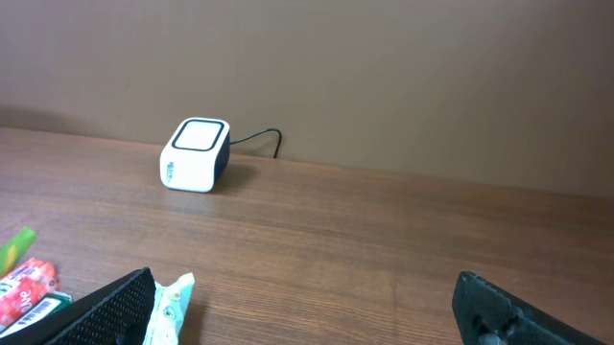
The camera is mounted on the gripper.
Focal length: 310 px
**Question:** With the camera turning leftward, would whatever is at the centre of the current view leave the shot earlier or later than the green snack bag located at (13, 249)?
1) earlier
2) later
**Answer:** 1

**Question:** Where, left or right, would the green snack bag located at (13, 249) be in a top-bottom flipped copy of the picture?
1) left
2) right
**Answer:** 1

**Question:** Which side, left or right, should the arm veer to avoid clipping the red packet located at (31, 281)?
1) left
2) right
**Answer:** 2

